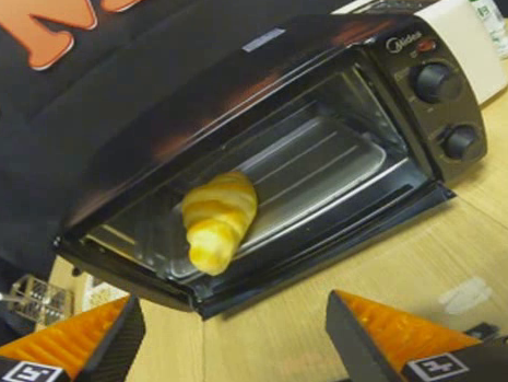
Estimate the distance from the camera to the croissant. ~32.8 cm
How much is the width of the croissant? ~6.7 cm
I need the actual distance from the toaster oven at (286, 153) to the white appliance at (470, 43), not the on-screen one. ~25.4 cm
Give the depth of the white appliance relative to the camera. ~28.4 cm
